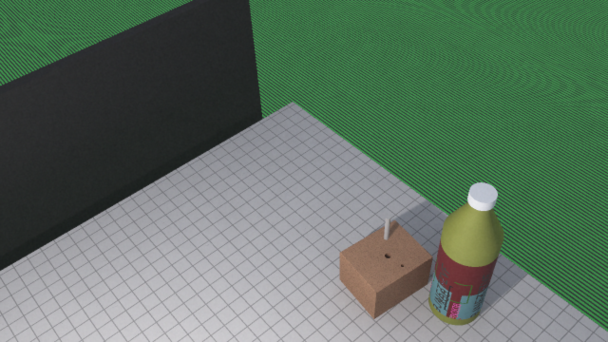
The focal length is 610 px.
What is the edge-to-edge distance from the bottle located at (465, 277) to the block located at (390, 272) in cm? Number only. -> 0.9
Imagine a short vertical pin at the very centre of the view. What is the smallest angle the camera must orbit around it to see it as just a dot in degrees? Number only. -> 44
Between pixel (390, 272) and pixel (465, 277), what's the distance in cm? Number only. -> 10.2
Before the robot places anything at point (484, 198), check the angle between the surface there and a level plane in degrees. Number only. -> 2
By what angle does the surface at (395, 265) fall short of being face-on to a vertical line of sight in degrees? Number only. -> 1
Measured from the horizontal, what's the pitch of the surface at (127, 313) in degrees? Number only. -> 0
